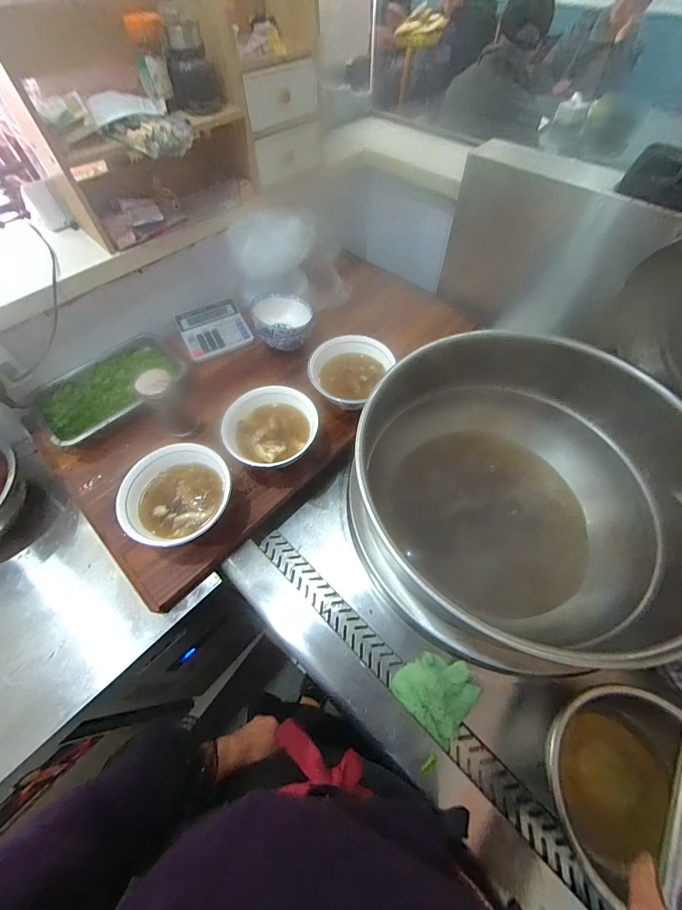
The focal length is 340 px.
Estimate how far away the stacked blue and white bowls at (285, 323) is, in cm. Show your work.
Opposite edges: (250, 318), (313, 318)
Real span ≈ 15.3 cm
Span in the image = 313 - 250 = 63 px
Distance = focal length * real span / span in the image = 340 * 15.3 / 63 = 82.6 cm
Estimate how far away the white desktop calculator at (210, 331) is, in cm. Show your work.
Opposite edges: (182, 341), (246, 320)
Real span ≈ 17.3 cm
Span in the image = sqrt((246 - 182)^2 + (341 - 320)^2) = 67 px
Distance = focal length * real span / span in the image = 340 * 17.3 / 67 = 87.8 cm
